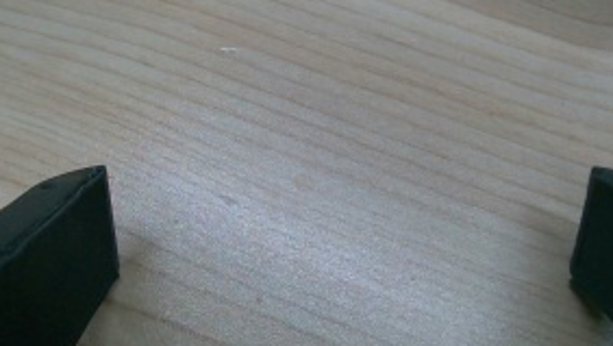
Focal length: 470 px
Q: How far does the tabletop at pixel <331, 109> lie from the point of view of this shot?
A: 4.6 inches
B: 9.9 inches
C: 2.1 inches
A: A: 4.6 inches
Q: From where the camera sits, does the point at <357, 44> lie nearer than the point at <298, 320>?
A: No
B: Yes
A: A: No
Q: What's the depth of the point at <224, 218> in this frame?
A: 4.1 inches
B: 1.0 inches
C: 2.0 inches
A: A: 4.1 inches
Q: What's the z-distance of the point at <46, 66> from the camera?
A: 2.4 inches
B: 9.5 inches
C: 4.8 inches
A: C: 4.8 inches
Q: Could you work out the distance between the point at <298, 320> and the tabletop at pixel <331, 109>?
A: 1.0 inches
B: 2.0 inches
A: B: 2.0 inches
